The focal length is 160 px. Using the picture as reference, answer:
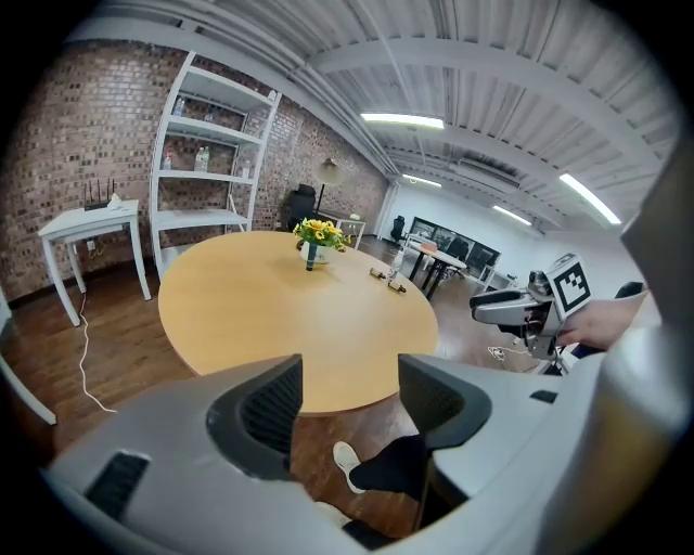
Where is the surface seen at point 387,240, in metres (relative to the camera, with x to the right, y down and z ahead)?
(1.461, -1.287, 6.419)

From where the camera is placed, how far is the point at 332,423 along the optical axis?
76.1 cm

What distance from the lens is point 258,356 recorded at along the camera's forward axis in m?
0.252

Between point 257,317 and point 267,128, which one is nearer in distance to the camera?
point 257,317

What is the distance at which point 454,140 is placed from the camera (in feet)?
6.847

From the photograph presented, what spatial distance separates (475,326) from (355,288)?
8.796 feet

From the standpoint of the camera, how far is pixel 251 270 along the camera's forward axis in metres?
0.489

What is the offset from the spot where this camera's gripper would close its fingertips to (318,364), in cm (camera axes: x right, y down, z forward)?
(-6.9, 12.0, 16.8)

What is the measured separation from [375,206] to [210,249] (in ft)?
19.710

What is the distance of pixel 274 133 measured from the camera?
181.8cm

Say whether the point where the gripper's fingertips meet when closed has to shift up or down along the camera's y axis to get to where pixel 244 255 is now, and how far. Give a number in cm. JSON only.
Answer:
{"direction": "up", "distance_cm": 11.8}

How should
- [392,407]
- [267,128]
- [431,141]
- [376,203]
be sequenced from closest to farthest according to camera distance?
[392,407] → [267,128] → [431,141] → [376,203]

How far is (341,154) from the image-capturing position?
3.157 m

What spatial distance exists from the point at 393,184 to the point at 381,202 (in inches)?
31.97

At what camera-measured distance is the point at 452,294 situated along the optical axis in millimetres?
3243

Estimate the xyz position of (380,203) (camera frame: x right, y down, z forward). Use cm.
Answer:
(112.2, -268.4, 605.0)

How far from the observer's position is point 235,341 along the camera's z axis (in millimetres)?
258

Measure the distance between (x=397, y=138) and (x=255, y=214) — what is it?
3.686 meters

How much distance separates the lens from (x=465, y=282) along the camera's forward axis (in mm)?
4647

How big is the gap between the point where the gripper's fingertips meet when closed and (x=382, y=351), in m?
0.282

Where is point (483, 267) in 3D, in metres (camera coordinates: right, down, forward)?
(4.796, -0.177, 5.027)

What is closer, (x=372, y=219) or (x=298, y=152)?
(x=298, y=152)

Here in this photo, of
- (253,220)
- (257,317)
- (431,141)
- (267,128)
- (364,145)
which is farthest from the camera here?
(364,145)

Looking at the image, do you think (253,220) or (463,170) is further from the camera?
(463,170)

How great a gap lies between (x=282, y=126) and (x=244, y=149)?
746mm

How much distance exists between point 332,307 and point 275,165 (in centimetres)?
264.1

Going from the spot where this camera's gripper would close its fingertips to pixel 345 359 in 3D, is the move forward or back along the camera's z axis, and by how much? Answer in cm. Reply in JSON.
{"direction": "forward", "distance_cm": 19.8}
